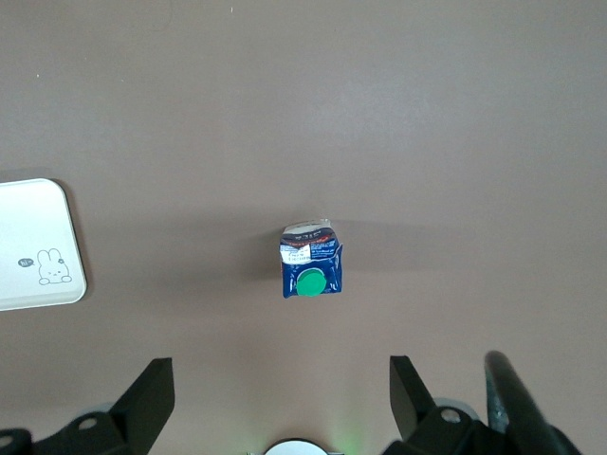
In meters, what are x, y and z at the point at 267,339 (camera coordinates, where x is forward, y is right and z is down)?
(0.655, -0.068, 0.198)

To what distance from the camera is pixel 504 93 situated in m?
0.56

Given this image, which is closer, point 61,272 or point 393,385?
point 393,385

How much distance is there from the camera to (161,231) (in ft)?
2.04

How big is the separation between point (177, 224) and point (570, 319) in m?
0.69

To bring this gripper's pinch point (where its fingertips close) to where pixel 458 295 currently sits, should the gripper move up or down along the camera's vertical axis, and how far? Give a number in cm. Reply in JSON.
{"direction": "down", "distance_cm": 5.4}

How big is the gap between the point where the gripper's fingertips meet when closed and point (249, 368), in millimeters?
548

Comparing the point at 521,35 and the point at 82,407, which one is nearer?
the point at 521,35

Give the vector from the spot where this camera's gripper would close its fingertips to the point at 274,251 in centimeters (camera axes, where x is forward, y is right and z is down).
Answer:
(45.9, -4.2, -2.1)

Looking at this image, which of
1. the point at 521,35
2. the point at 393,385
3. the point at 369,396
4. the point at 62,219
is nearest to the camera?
the point at 393,385

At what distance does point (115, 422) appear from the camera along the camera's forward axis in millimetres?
110

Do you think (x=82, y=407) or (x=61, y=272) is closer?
(x=61, y=272)

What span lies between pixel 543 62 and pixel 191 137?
1.824ft

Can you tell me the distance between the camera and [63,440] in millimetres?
98

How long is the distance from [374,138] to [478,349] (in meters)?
0.41

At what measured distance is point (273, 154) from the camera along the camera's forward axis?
591mm

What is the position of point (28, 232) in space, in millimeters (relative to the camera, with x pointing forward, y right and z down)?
(620, -473, 6)

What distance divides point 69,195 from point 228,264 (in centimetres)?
29.0

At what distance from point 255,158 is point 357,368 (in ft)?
1.35

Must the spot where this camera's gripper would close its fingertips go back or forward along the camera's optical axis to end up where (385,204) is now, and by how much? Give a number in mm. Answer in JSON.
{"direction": "forward", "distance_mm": 437}

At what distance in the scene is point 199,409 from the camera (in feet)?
2.26

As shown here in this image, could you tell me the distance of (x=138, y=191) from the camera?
60.9 cm

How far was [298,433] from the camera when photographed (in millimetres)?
693

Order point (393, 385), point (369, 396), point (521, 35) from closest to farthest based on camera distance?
point (393, 385) < point (521, 35) < point (369, 396)

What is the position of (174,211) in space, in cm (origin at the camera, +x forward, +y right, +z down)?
(61.4, -22.1, -2.9)

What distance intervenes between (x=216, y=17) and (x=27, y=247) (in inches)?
19.62

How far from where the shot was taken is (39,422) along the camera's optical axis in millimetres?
706
